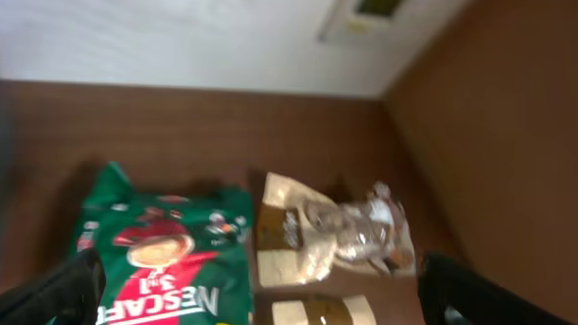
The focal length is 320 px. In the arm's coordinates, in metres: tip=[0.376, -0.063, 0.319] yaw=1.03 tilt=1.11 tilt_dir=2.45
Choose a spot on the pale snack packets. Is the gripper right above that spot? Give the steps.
Pale snack packets: pixel (332, 233)
Where the gripper would land: below the picture
Gap right in the picture: about 0.189 m
Gap up in the picture: about 0.146 m
Picture right, in the arm's axes = (cos(yaw), sin(yaw)) = (cos(1.03), sin(1.03)) = (0.515, 0.857)
Picture up, in the arm's axes = (-sin(yaw), cos(yaw)) = (-0.857, 0.515)
Move = gap right * picture right + gap up * picture up = 0.189 * (0.515, 0.857) + 0.146 * (-0.857, 0.515) = (-0.028, 0.237) m
Goal = tip + move = (0.376, -0.063) + (-0.028, 0.237) = (0.348, 0.174) m
Length of the move = sqrt((-0.028)^2 + 0.237^2) = 0.239 m
Lined up (within 0.02 m)? 0.239 >= 0.02, so no
